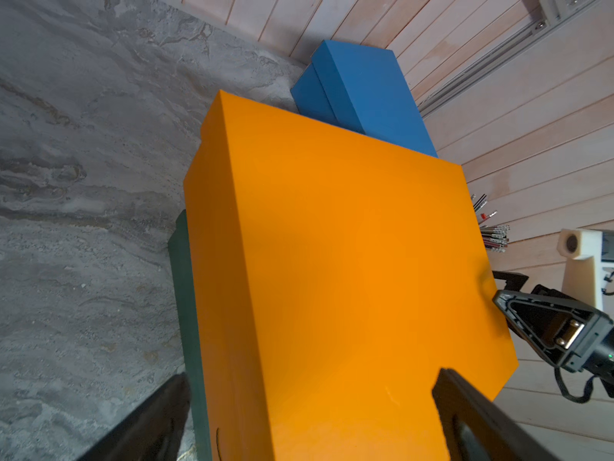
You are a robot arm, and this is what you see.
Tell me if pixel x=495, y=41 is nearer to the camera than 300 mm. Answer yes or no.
No
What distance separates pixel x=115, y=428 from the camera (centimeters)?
6.8 cm.
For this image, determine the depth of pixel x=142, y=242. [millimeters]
Depth: 319 mm.
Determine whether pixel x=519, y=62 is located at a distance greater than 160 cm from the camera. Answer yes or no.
No
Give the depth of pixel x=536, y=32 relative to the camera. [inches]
23.7 in from the camera.
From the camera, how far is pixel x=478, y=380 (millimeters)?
I'd say 257 mm.
